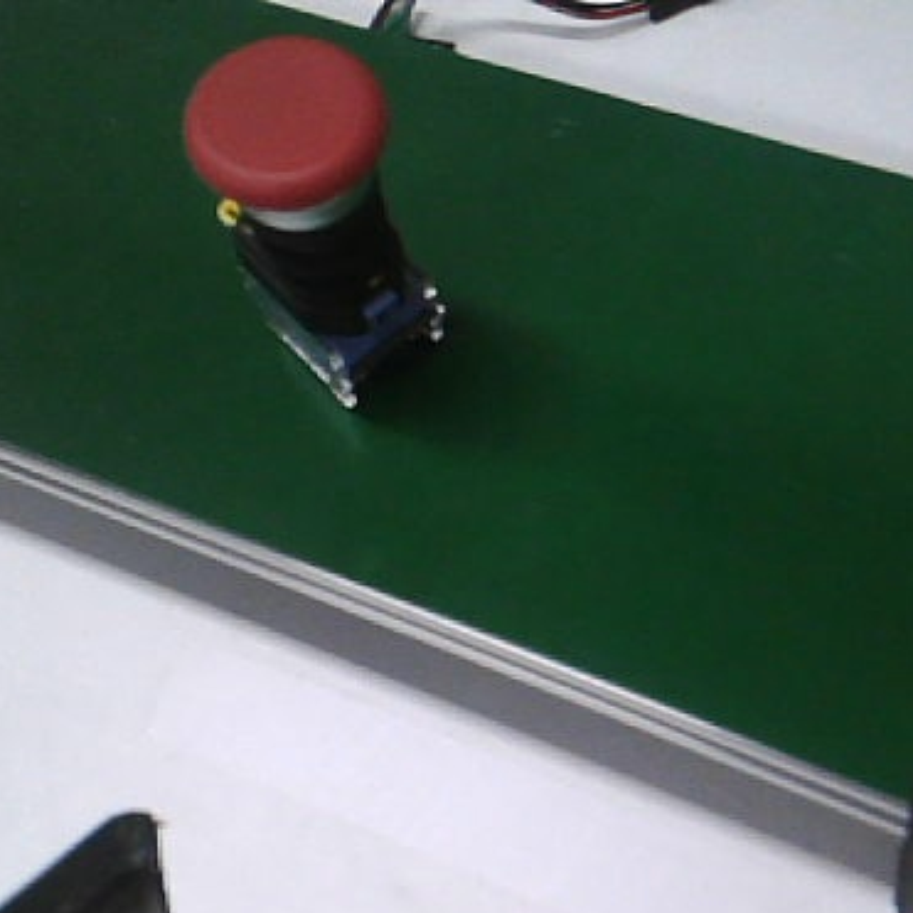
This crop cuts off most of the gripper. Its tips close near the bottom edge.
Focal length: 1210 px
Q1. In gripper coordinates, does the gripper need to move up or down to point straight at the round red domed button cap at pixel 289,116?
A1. up

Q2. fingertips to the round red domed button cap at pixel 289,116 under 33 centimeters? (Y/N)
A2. Y

